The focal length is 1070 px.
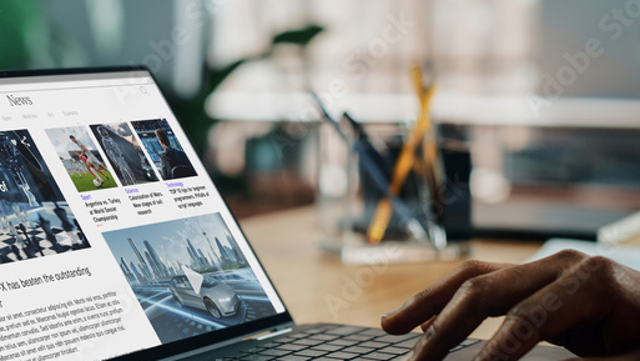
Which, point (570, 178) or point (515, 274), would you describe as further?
point (570, 178)

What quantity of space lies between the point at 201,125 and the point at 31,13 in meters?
0.85

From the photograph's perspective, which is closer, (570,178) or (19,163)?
(19,163)

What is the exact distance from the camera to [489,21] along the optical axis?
263 inches

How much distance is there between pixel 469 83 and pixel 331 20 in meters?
1.00

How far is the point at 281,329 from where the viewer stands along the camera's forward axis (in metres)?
0.84

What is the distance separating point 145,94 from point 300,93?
20.0 ft

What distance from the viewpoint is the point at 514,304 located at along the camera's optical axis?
698 mm

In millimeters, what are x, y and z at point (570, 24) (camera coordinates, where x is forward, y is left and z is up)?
(6444, -1469, 914)

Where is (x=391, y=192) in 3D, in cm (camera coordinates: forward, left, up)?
(131, -9, -2)

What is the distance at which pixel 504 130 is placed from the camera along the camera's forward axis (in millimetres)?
6189

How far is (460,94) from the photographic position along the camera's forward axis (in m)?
6.71

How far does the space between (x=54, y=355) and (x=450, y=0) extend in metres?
6.30

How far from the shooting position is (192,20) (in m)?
7.00

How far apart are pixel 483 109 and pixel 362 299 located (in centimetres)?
561

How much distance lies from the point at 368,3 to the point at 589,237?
5.64 metres

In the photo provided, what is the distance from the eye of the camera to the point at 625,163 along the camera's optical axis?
5.58m

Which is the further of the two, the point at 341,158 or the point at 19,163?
the point at 341,158

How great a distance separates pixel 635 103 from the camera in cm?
625

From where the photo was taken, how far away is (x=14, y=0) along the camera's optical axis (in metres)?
3.31

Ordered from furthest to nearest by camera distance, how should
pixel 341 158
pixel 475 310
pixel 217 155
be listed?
pixel 217 155 > pixel 341 158 > pixel 475 310

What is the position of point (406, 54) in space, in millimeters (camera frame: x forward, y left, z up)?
(6846, -540, 793)

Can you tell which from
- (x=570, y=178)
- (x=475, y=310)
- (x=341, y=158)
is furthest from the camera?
(x=570, y=178)
